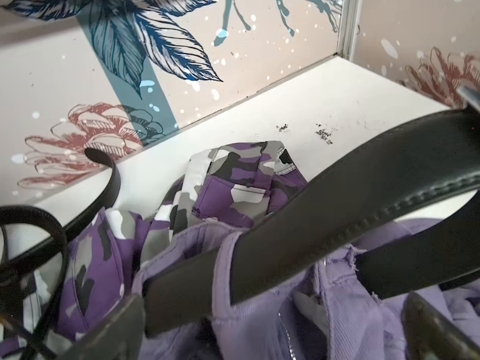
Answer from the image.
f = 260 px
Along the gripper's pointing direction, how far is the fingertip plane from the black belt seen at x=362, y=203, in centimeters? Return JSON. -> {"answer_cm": 1.9}
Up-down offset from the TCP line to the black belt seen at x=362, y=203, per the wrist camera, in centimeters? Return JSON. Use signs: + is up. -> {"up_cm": 2.9}
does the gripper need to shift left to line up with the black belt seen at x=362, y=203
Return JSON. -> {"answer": false}
